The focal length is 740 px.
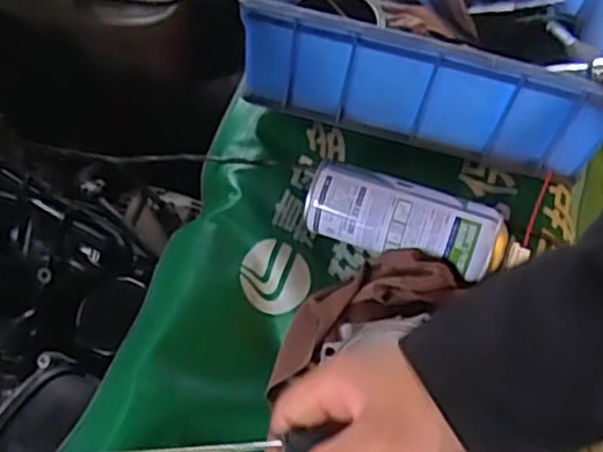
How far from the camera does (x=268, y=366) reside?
594 mm

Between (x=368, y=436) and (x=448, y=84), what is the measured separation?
36.7 centimetres

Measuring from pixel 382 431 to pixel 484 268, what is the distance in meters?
0.292

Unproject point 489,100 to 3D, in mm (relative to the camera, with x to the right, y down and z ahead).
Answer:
(159, -106, 620)

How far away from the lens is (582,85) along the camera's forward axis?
1.905 ft

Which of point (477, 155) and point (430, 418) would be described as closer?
point (430, 418)

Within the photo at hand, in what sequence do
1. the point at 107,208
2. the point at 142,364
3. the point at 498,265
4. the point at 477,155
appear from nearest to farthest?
the point at 142,364
the point at 498,265
the point at 477,155
the point at 107,208

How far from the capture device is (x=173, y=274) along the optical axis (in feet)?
2.014

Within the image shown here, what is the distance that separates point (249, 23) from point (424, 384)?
0.375 m

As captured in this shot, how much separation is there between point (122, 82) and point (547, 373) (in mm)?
685

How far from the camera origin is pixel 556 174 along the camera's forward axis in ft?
2.219

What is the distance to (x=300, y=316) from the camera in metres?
0.597

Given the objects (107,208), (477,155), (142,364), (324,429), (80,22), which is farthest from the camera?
(80,22)

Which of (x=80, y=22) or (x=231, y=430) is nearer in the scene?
(x=231, y=430)

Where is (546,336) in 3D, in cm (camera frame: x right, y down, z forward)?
(11.0, 5.0, 33.0)

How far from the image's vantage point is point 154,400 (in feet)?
1.763

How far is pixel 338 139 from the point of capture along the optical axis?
27.27 inches

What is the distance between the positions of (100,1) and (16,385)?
1.357 ft

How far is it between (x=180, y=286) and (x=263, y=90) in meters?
0.200

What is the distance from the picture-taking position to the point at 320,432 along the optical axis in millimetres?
395

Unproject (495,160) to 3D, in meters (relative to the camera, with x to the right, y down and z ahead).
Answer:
(0.179, -0.060, 0.677)

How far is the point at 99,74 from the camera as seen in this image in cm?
88.3

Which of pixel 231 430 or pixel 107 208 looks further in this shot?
pixel 107 208
